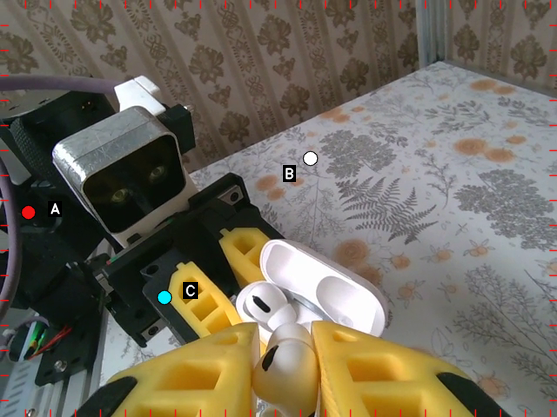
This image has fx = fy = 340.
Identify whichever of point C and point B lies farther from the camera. point B
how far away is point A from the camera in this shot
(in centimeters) 24.4
